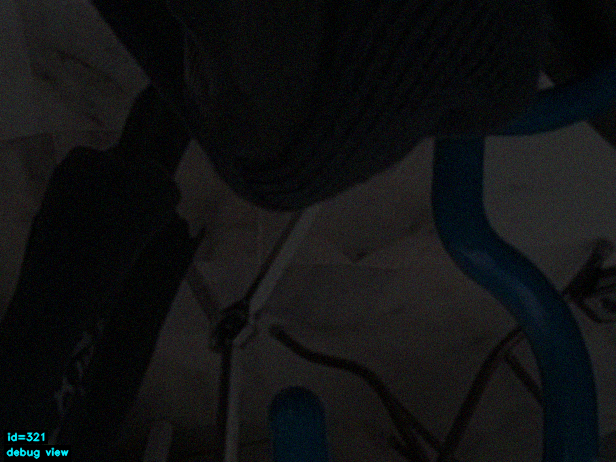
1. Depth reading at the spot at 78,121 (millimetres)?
approximately 1169 mm
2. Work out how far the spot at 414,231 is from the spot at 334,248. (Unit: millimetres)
approximately 138 mm
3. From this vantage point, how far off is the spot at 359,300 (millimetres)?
approximately 1421 mm
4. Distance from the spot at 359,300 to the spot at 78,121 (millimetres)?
approximately 586 mm
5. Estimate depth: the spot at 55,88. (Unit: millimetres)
approximately 1126 mm
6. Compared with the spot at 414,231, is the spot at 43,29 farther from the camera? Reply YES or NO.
NO
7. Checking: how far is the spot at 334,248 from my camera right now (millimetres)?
approximately 1324 mm
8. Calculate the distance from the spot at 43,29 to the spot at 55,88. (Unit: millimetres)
approximately 100 mm
